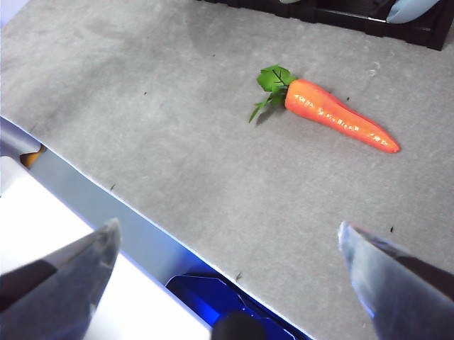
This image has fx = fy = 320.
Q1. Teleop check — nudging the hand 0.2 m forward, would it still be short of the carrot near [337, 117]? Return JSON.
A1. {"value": true}

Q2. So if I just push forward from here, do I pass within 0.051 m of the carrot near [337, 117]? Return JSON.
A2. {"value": false}

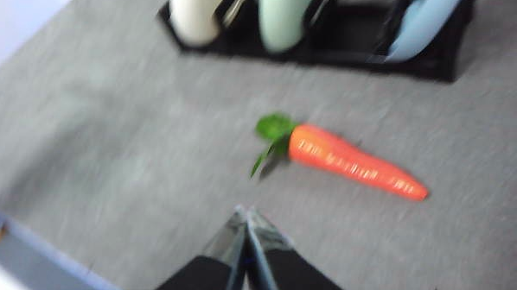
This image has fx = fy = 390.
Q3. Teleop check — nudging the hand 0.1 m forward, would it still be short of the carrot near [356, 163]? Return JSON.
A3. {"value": true}

